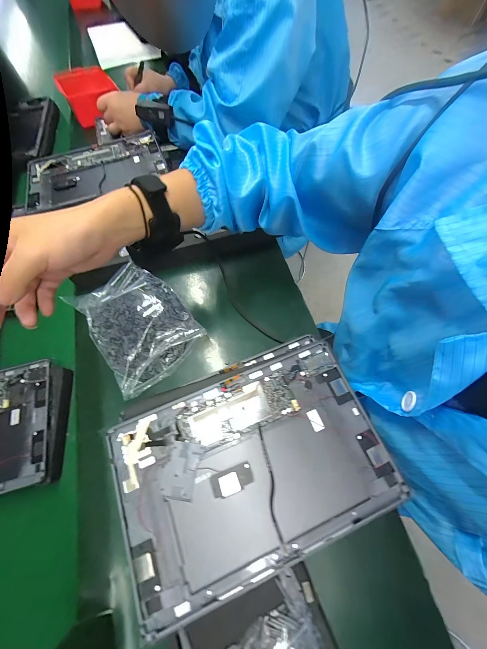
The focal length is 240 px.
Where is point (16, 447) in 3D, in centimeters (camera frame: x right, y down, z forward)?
(-30.3, 16.4, 31.8)

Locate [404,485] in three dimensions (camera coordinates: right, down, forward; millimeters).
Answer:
(150, 151, 223)

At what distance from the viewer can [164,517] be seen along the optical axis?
21.7cm

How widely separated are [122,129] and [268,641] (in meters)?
0.869

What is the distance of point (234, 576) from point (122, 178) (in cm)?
59.0

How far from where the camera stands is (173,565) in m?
0.207

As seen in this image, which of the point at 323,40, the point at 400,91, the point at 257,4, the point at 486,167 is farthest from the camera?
the point at 323,40

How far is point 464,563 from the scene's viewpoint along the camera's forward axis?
195 mm

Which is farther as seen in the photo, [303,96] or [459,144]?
[303,96]

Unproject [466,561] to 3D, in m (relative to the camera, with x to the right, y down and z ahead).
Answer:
(0.182, 0.194, 0.194)

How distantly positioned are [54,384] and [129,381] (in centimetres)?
10.9

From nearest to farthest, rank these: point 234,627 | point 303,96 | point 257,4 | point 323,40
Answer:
1. point 234,627
2. point 257,4
3. point 323,40
4. point 303,96

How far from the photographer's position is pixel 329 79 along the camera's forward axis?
487 mm

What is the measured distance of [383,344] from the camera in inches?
10.01

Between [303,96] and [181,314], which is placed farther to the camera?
[303,96]

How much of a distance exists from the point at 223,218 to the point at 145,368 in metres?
0.250

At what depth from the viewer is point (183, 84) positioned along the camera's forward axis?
1.944ft

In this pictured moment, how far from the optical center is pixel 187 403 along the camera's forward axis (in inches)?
10.14

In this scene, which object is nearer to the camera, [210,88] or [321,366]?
[321,366]

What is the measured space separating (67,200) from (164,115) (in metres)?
0.248

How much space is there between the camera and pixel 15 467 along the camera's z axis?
31.2 centimetres

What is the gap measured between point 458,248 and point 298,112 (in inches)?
21.47

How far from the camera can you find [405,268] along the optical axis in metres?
0.206
